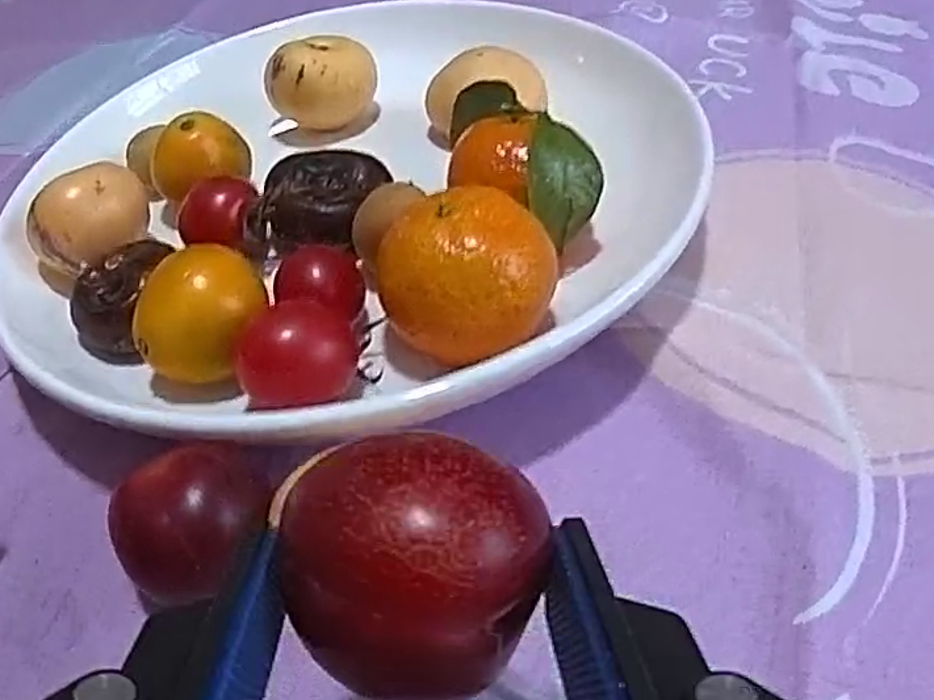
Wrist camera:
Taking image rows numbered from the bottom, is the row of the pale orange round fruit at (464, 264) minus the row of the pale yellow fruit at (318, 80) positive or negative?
negative
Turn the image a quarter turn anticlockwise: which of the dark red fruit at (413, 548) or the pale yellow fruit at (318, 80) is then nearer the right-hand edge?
the dark red fruit
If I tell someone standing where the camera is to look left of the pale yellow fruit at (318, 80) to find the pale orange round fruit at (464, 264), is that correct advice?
no
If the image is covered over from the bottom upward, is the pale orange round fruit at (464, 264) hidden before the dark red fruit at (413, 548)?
no
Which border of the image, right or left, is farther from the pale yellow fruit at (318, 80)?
right
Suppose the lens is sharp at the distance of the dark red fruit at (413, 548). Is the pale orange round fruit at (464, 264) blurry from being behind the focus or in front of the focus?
behind the focus
